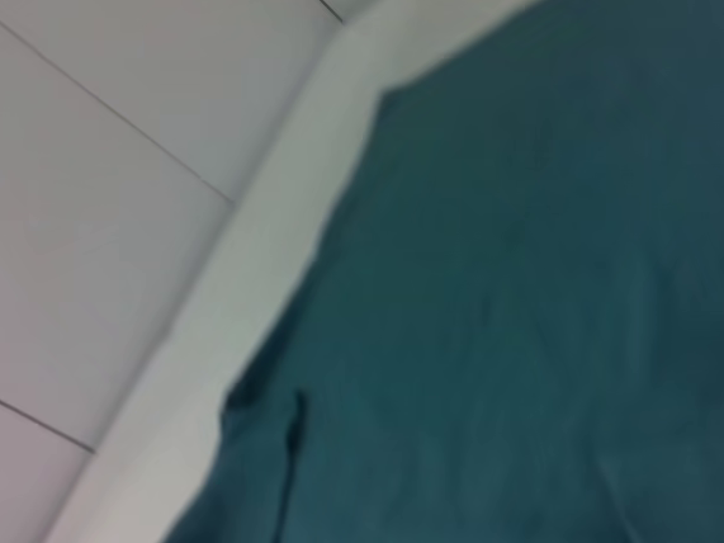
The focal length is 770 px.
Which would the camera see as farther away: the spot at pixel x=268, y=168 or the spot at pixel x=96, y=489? the spot at pixel x=268, y=168
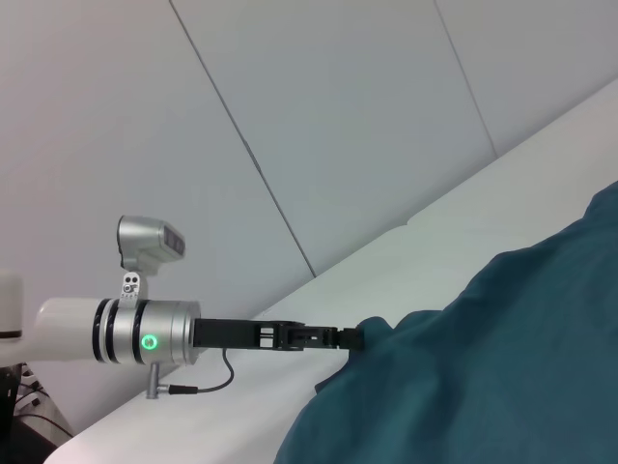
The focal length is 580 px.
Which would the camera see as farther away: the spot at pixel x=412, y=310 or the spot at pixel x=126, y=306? the spot at pixel x=412, y=310
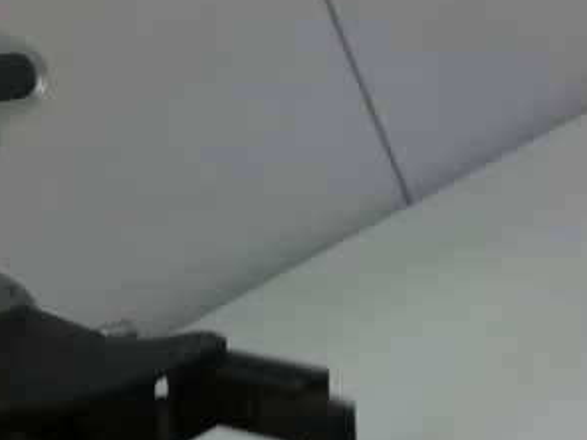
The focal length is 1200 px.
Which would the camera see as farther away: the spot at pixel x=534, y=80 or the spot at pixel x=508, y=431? the spot at pixel x=534, y=80
